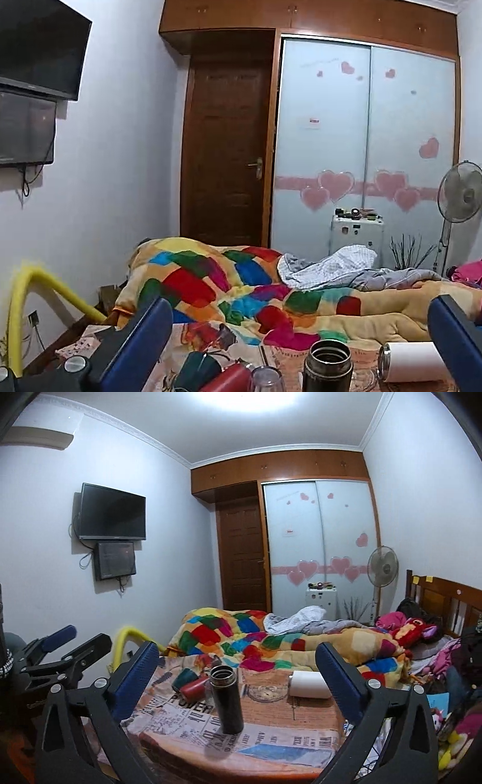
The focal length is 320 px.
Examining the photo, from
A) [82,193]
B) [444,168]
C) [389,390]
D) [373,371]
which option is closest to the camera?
[389,390]

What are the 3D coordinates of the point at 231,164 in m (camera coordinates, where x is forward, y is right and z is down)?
(3.101, -0.096, -0.314)

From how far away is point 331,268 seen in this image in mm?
1259

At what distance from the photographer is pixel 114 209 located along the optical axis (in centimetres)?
208.6

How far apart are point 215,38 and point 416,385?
9.308 ft

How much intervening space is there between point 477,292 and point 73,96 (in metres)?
1.938

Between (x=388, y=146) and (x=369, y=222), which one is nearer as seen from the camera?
(x=369, y=222)

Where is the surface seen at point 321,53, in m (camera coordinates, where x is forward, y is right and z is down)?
(2.282, 0.606, -1.147)

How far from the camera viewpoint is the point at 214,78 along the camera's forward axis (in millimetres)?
3056

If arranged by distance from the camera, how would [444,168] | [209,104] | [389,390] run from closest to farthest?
1. [389,390]
2. [444,168]
3. [209,104]

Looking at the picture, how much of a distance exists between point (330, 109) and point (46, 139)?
196.7 cm

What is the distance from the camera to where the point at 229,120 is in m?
3.062

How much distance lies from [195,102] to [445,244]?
8.636 ft

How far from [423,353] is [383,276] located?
0.583 metres

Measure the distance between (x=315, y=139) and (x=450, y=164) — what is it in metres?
1.167

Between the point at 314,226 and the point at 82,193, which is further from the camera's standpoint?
the point at 314,226

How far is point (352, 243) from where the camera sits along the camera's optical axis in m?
2.041

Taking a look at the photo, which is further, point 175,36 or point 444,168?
point 175,36

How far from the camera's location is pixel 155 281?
1012mm

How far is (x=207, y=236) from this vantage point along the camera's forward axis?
3220 millimetres

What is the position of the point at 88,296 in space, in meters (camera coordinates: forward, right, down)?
(1.715, -0.970, 0.596)

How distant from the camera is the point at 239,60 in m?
2.995

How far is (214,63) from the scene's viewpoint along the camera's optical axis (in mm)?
3040
